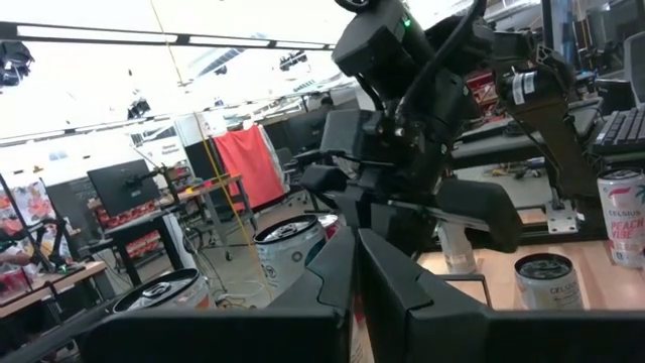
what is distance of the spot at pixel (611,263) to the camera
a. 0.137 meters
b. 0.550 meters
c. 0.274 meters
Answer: b
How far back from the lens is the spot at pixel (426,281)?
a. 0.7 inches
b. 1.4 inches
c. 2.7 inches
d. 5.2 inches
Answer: c
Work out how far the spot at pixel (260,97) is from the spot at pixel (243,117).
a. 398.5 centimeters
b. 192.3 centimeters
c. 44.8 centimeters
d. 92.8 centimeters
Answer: c
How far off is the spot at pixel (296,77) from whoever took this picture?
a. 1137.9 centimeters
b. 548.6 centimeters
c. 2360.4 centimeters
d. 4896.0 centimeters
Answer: b
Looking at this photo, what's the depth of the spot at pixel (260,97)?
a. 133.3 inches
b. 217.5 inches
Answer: b
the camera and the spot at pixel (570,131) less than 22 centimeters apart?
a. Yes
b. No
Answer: b
